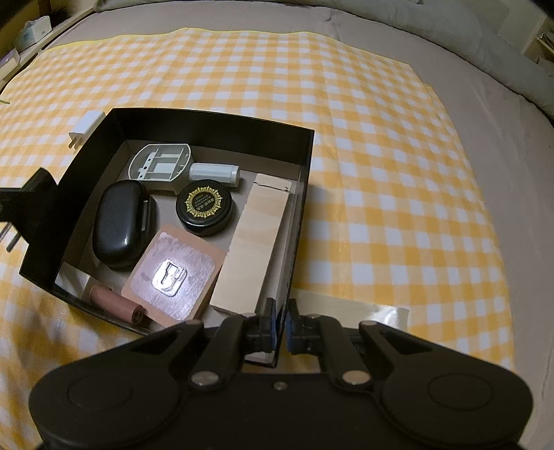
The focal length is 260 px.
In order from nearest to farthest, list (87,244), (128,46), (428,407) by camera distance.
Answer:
1. (428,407)
2. (87,244)
3. (128,46)

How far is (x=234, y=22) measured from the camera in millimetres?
431

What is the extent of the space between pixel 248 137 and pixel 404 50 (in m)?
0.618

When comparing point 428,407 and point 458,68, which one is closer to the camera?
point 428,407

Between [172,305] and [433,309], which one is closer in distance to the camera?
[172,305]

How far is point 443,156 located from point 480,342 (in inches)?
10.36

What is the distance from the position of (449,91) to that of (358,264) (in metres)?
0.537

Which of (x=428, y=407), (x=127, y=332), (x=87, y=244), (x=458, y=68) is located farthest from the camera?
(x=458, y=68)

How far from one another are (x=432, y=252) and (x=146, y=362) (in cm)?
27.1

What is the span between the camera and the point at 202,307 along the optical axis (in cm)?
18.0

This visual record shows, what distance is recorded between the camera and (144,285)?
17.6 cm

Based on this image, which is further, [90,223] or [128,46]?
[128,46]

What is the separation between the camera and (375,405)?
0.149ft

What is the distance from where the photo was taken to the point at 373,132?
0.304 metres

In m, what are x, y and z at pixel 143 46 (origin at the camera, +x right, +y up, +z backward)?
(-0.285, 0.392, -0.354)

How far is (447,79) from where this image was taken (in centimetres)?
46.8

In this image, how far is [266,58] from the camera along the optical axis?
35.4 centimetres

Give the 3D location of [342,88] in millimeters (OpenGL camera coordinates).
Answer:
(90, 228, -335)

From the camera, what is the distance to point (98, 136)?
17.9 centimetres

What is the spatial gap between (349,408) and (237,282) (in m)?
0.148

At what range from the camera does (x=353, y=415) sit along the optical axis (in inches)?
1.71

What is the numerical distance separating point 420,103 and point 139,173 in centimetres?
46.0

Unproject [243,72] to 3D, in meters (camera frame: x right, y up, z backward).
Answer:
(-0.061, 0.255, -0.331)
